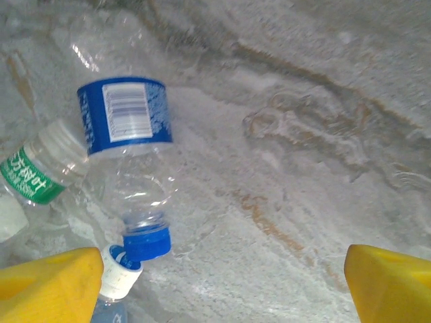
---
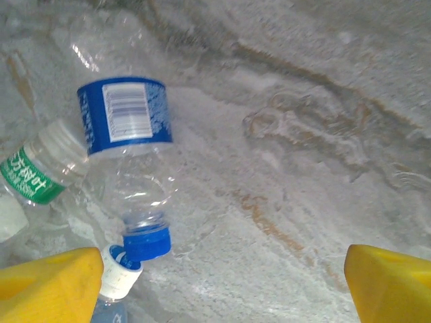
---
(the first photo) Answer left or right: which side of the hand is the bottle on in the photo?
left
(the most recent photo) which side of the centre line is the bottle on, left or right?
left
